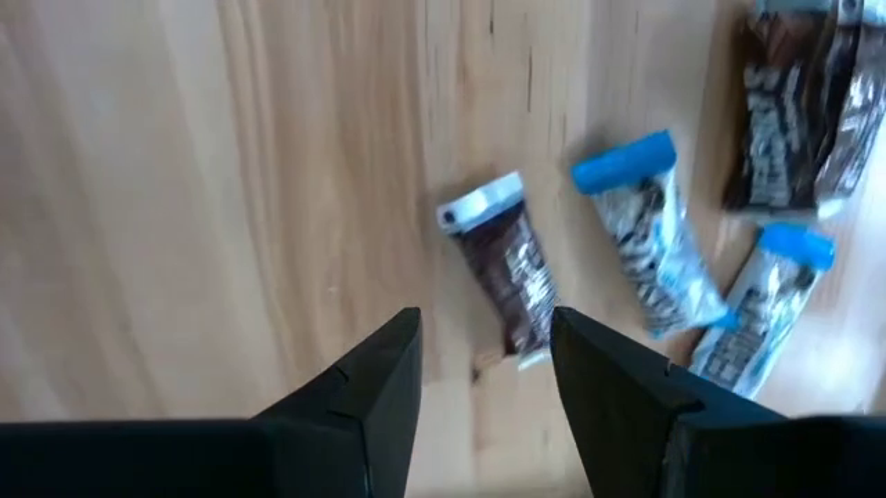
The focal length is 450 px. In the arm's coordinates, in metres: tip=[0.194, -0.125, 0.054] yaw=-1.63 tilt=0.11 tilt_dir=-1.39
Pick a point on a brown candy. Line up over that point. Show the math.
Brown candy: pixel (505, 282)
Where the gripper would land: (463, 247)
Offset right in the picture ≈ 0.016 m
Offset up in the picture ≈ -0.014 m
Picture right, in the arm's axes = (cos(yaw), sin(yaw)) = (cos(-1.63), sin(-1.63)) = (-0.059, -0.998)
Picture up, in the arm's axes = (-sin(yaw), cos(yaw)) = (0.998, -0.059)
Move = offset right · picture right + offset up · picture up = 0.016 · (-0.059, -0.998) + (-0.014) · (0.998, -0.059) = (-0.015, -0.015) m
New position = tip + move = (0.194, -0.125) + (-0.015, -0.015) = (0.179, -0.140) m
Length of the move = √((-0.015)² + (-0.015)²) = 0.021 m
Lined up before the move (within 0.02 m)? 0.021 ≥ 0.02, so no
